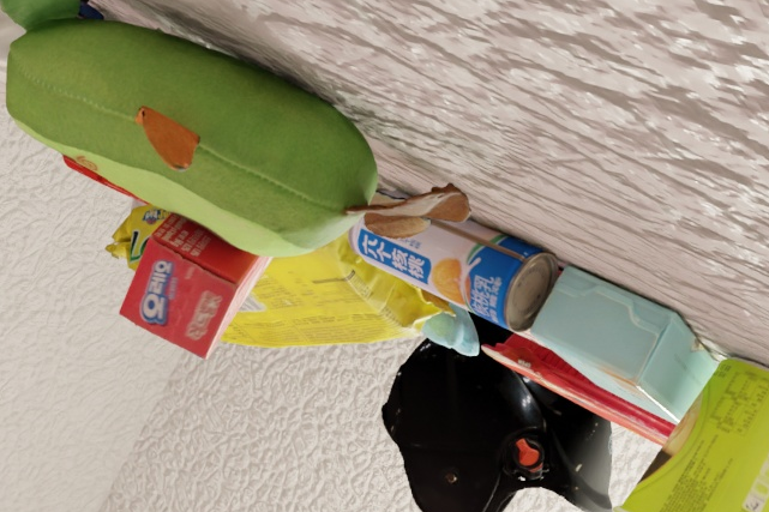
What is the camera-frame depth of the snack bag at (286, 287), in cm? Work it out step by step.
Opposite edges: (108, 252), (469, 314)
Physical size across the line of sight ~ 28.6 cm
Size in the image = sqrt((469 - 108)**2 + (314 - 252)**2) = 366 px
Focal length ~ 1100 px
Distance from the camera = focal length * physical size / size in the image = 1100 * 28.6 / 366 = 86.0 cm
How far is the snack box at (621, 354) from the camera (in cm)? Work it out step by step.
Opposite edges: (547, 297), (703, 389)
Physical size across the line of sight ~ 11.7 cm
Size in the image = sqrt((703 - 547)**2 + (389 - 297)**2) = 181 px
Distance from the camera = focal length * physical size / size in the image = 1100 * 11.7 / 181 = 71.1 cm
